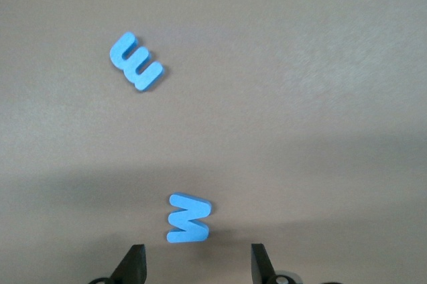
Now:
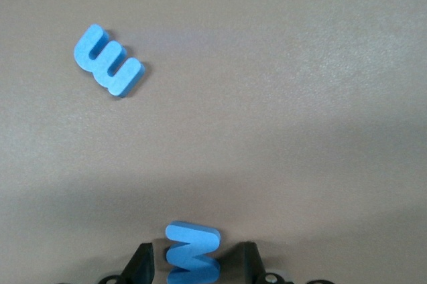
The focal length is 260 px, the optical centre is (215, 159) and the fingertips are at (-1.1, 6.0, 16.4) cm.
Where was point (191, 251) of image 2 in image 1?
[188, 216]
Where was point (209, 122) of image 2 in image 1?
[211, 117]
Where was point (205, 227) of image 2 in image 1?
[201, 198]
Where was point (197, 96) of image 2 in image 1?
[204, 96]
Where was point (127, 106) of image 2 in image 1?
[147, 98]
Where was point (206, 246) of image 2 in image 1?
[200, 212]
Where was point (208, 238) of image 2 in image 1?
[202, 207]
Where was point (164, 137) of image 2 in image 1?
[174, 126]
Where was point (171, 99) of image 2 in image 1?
[183, 97]
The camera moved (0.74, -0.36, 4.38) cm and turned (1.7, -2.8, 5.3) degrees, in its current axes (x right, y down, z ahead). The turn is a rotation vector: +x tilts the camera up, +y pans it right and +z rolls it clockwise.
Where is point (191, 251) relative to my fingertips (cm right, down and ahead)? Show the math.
Same point in image 1: (188, 216)
Lens distortion: small
Without the rotation = (188, 216) rotated by (-1.7, 2.8, -5.3) degrees = (206, 226)
Disparity in y = 226 - 251 = -25 px
Pixels from centre = 226 - 159 = 67 px
Depth = (focal length · move down - pixels from centre · move ahead) / disparity = (260 · (-0.36) - 67 · 4.38) / (-25) = (-93.6 - 293.46) / (-25) = -387.06 / (-25) = 15.5 cm
Right of the camera = (x - centre x) · depth / focal length = (191 - 215) · 15.5 / 260 = -1.4 cm
Down from the camera = (y - centre y) · depth / focal length = (251 - 159) · 15.5 / 260 = 5.5 cm
From the fingertips = (right, down, depth) - fingertips = (-1.4, 5.5, 15.5) - (-1.1, 6.0, 16.4) = (-0.3, -0.5, -0.9) cm
Would closing now pinch that exact spot? yes
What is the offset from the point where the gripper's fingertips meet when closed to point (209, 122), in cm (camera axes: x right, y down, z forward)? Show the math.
Same point in image 1: (211, 117)
Lens distortion: small
Without the rotation = (211, 117) rotated by (-1.7, 2.8, -5.3) degrees = (220, 125)
Disparity in x = 220 - 209 = 11 px
Pixels from centre = 220 - 215 = 5 px
Depth = (focal length · move right - pixels from centre · move ahead) / disparity = (260 · 0.74 - 5 · 4.38) / 11 = (192.4 - 21.9) / 11 = 170.5 / 11 = 15.5 cm
Right of the camera = (x - centre x) · depth / focal length = (209 - 215) · 15.5 / 260 = -0.4 cm
Down from the camera = (y - centre y) · depth / focal length = (122 - 159) · 15.5 / 260 = -2.2 cm
From the fingertips = (right, down, depth) - fingertips = (-0.4, -2.2, 15.5) - (-1.1, 6.0, 16.4) = (0.7, -8.2, -0.9) cm
Would closing now pinch that exact spot? no
